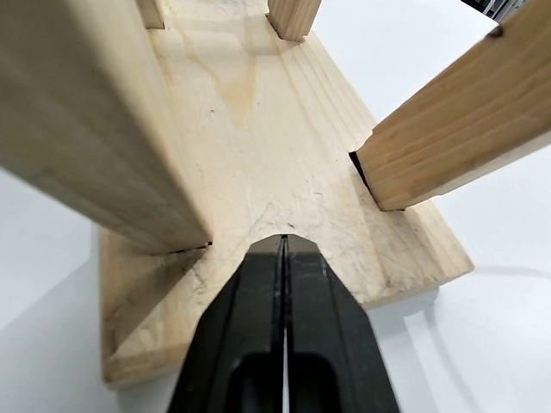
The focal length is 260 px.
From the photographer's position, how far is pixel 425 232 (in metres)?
0.133

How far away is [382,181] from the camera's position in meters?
0.129

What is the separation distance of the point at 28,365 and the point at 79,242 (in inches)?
1.78

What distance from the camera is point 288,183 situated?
12.8 cm

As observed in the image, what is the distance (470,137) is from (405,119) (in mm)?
28

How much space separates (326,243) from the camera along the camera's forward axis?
0.114m

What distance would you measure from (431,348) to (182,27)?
0.234 metres

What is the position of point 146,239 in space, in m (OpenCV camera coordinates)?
(-0.043, 0.005, 0.084)

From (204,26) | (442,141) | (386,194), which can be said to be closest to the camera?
(442,141)

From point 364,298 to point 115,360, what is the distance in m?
0.089

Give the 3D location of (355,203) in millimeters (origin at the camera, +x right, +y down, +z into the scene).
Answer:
(37, -11, 131)

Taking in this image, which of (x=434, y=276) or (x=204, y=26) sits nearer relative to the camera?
(x=434, y=276)

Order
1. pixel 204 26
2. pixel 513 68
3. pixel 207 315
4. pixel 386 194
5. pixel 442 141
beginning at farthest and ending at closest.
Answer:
pixel 204 26 → pixel 386 194 → pixel 442 141 → pixel 513 68 → pixel 207 315

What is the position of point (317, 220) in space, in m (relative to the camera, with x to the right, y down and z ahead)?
(0.017, -0.002, 0.120)

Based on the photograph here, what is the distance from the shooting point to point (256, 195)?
119 millimetres

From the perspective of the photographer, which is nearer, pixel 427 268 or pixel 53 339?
pixel 53 339

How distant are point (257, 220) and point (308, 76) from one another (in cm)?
12.3

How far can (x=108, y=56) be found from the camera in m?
0.039

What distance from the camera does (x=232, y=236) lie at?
0.105m

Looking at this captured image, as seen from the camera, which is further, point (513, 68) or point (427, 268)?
point (427, 268)

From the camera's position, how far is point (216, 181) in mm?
118

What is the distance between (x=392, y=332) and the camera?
0.117 meters

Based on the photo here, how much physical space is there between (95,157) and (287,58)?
171 millimetres
